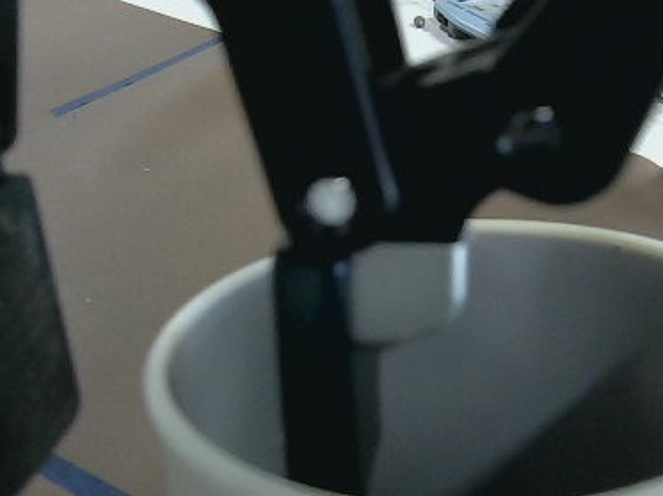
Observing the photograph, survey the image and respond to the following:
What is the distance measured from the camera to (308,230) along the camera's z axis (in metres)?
0.087

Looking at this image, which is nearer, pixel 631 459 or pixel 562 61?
pixel 562 61

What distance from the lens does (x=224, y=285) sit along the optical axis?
12.9 centimetres

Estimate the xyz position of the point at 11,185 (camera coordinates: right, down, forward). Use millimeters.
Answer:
(-41, -8, 108)

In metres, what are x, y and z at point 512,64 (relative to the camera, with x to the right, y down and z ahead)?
(0.017, -0.018, 0.078)

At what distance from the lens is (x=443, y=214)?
86mm

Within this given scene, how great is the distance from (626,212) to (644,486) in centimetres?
44.6

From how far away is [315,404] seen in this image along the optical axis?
4.03 inches

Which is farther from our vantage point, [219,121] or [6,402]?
[219,121]

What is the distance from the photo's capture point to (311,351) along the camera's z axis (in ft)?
0.311

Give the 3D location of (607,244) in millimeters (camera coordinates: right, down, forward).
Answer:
(48, -1, 140)

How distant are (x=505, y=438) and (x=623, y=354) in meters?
0.031

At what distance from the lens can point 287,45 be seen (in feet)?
0.256

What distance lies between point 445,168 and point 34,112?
0.502 metres

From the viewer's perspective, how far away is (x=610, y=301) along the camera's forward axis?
0.144 metres

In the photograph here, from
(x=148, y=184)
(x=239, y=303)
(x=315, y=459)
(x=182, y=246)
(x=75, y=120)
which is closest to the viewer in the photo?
(x=315, y=459)

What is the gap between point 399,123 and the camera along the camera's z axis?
0.083 metres

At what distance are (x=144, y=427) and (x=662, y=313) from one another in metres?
0.239

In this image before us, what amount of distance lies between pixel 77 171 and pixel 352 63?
1.414ft

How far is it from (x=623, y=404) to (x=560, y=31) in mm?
92

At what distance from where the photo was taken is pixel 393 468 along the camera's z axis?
164 millimetres

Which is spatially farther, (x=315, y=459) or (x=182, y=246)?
(x=182, y=246)

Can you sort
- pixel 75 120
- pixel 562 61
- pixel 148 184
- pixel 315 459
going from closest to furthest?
pixel 562 61, pixel 315 459, pixel 148 184, pixel 75 120
